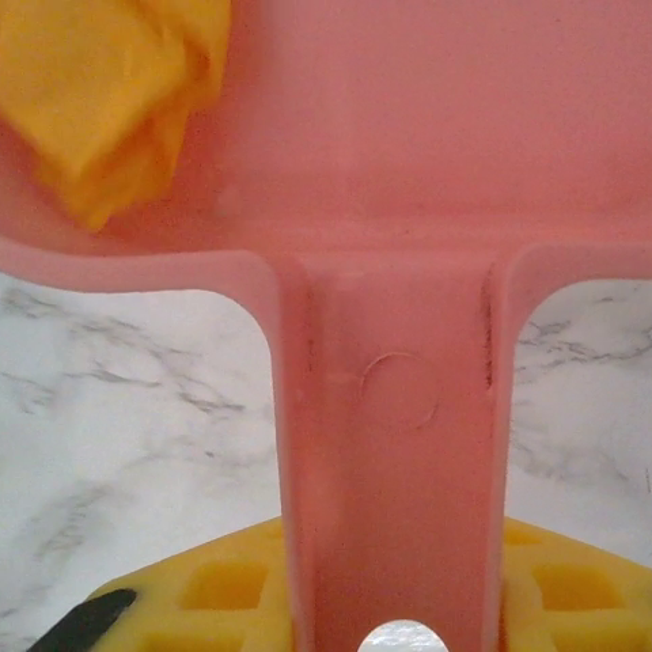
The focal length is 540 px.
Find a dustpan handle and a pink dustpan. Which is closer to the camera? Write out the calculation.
Dustpan handle: pixel (393, 349), depth ≈ 6.4 cm
Pink dustpan: pixel (405, 170), depth ≈ 9.7 cm
Depths: 6.4 < 9.7
Closer to the camera: dustpan handle
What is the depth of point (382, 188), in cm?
9.7
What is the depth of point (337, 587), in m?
0.064
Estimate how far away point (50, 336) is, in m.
0.245
